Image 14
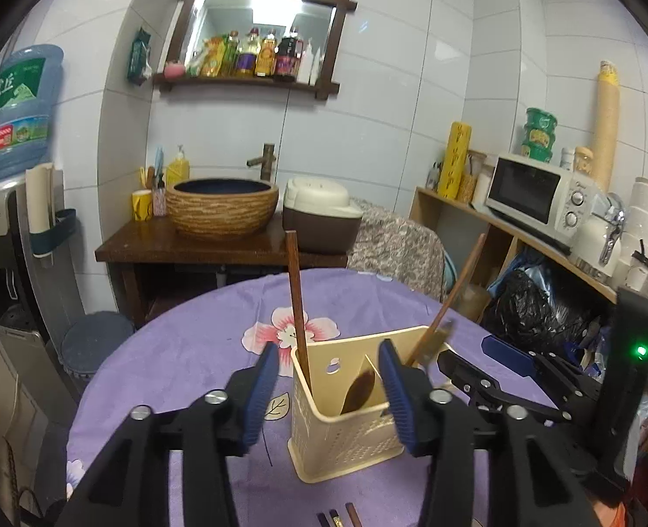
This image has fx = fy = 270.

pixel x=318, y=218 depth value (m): 0.696
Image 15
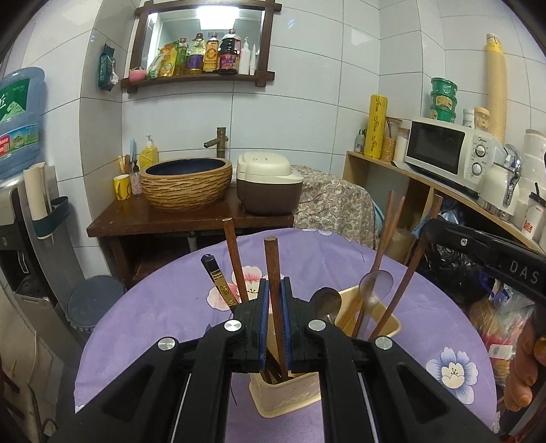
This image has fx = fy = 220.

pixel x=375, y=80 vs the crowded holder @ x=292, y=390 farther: pixel x=375, y=80
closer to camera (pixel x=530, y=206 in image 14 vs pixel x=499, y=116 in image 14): pixel x=530, y=206 in image 14
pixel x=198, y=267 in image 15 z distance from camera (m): 0.445
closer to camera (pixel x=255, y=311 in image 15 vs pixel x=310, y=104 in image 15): pixel x=255, y=311 in image 15
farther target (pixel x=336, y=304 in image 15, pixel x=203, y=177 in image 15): pixel x=203, y=177 in image 15
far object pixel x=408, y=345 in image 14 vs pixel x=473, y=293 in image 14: pixel x=473, y=293 in image 14
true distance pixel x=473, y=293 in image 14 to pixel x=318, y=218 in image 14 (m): 0.791
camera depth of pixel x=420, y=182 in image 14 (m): 1.264
